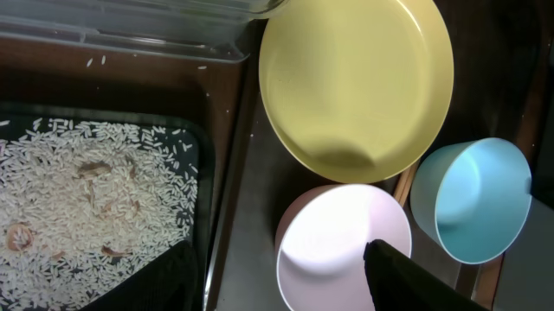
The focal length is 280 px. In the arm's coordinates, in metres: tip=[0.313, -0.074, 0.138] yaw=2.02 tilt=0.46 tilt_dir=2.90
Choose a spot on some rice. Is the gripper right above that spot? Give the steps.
Rice: at (89, 210)
Going straight down, the gripper lands at: (224, 179)
Error right in the image ~ -0.098 m
Error up in the image ~ -0.018 m
Image right, in the arm's axes = (cos(yaw), sin(yaw)) = (cos(2.02), sin(2.02)) = (-0.434, 0.901)
Image up, in the arm's axes = (-sin(yaw), cos(yaw)) = (-0.901, -0.434)
Move = error right * image right + error up * image up = -0.098 * (-0.434, 0.901) + (-0.018) * (-0.901, -0.434) = (0.059, -0.080) m
Goal = tip + move = (0.313, -0.074) + (0.059, -0.080) = (0.372, -0.154) m
Distance to move = sqrt(0.059**2 + (-0.080)**2) = 0.099 m
Lined up (within 0.02 m)? 0.099 >= 0.02, so no
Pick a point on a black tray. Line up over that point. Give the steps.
Black tray: at (10, 108)
Going straight down, the gripper lands at: (224, 179)
Error right in the image ~ -0.141 m
Error up in the image ~ 0.053 m
Image right, in the arm's axes = (cos(yaw), sin(yaw)) = (cos(2.02), sin(2.02)) = (-0.434, 0.901)
Image up, in the arm's axes = (-sin(yaw), cos(yaw)) = (-0.901, -0.434)
Move = error right * image right + error up * image up = -0.141 * (-0.434, 0.901) + 0.053 * (-0.901, -0.434) = (0.013, -0.150) m
Goal = tip + move = (0.313, -0.074) + (0.013, -0.150) = (0.326, -0.224) m
Distance to move = sqrt(0.013**2 + (-0.150)**2) = 0.151 m
Already lined up (within 0.02 m)? 0.151 >= 0.02, so no
